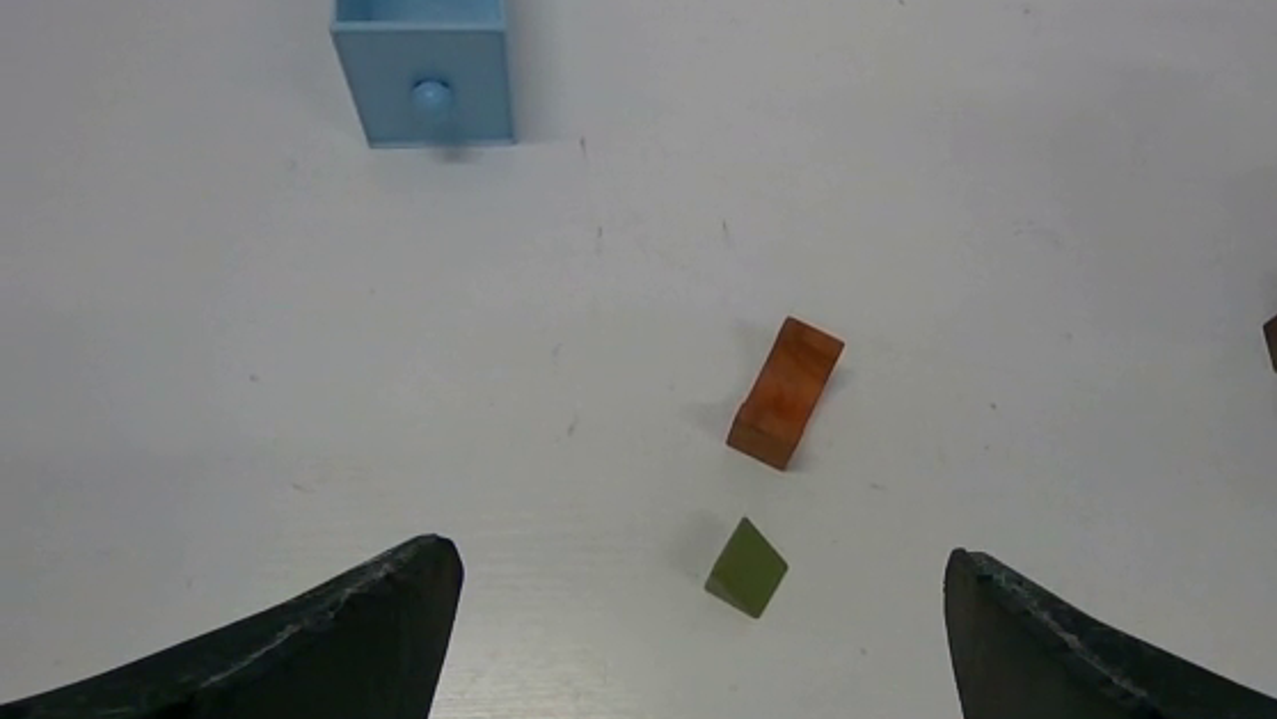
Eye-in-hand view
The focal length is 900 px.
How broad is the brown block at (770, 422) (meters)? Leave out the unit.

0.028

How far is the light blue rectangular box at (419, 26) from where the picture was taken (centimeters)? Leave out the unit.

38.3

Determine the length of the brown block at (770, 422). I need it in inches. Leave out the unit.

2.5

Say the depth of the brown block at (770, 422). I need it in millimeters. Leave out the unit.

398

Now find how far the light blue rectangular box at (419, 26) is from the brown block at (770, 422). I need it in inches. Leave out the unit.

9.0

